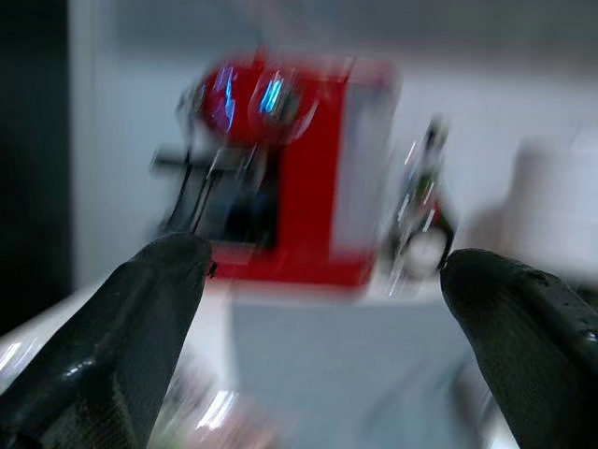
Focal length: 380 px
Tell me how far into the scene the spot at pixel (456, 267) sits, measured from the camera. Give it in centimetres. 9.6cm
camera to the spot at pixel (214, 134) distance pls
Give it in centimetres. 48.8cm
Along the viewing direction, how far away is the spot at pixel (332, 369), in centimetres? 28.5cm
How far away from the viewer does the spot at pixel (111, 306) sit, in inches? 2.5in
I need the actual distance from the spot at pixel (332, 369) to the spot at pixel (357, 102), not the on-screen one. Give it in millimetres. 297mm
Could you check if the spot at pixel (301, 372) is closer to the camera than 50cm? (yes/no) yes
